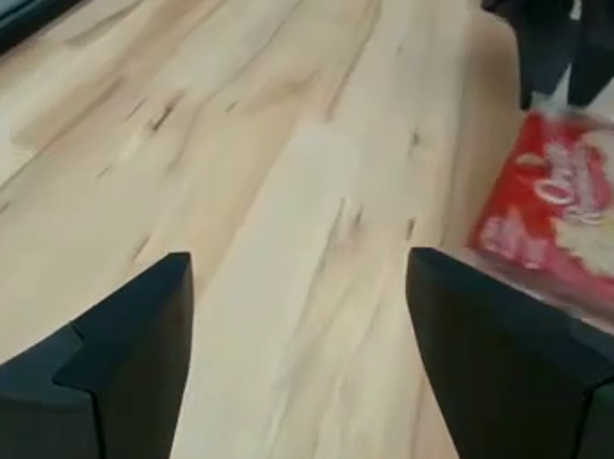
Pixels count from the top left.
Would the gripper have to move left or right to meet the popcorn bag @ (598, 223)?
Right
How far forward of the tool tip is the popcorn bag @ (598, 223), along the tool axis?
About 16.6 cm
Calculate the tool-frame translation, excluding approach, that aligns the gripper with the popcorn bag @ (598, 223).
16.7 cm right; 6.6 cm down
